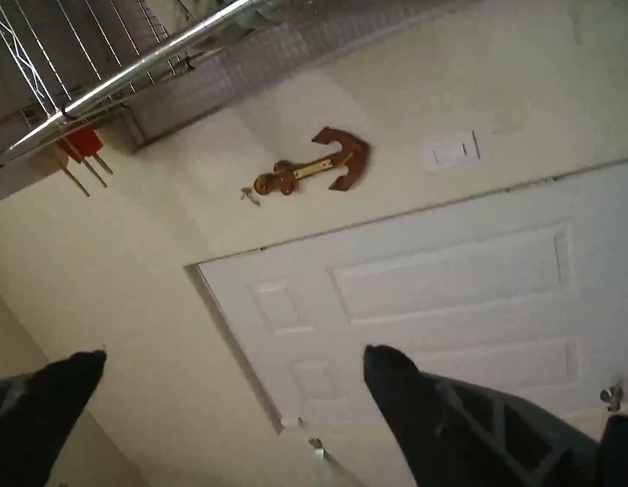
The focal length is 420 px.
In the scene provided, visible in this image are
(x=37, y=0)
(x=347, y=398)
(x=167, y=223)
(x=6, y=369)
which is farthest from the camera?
(x=6, y=369)

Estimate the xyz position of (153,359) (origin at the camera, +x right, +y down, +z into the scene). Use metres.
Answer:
(-0.654, 0.490, 1.657)

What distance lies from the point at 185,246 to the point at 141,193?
0.712 feet

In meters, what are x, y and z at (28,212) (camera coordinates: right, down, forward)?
(-1.076, -0.125, 1.415)

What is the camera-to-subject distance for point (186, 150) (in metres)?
1.134

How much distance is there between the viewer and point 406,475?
1610 millimetres

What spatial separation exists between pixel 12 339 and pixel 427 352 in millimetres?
1849

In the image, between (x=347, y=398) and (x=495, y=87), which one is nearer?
(x=495, y=87)

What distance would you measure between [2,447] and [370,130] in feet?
3.302

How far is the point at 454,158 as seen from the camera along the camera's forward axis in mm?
998

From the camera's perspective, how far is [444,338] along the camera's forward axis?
1295 mm

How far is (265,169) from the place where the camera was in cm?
111.1

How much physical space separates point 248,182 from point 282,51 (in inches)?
13.57

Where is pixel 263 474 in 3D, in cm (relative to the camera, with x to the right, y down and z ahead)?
(-20.6, 107.0, 185.6)

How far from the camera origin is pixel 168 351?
1.603 meters

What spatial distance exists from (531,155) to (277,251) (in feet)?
2.264

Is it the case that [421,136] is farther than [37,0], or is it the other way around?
[421,136]

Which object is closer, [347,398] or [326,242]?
[326,242]

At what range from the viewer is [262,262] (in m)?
1.297

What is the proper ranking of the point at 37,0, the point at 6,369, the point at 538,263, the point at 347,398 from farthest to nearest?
1. the point at 6,369
2. the point at 347,398
3. the point at 538,263
4. the point at 37,0

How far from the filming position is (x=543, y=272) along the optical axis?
1.122 m

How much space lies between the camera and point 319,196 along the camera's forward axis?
3.673 feet

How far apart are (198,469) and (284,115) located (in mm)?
1844
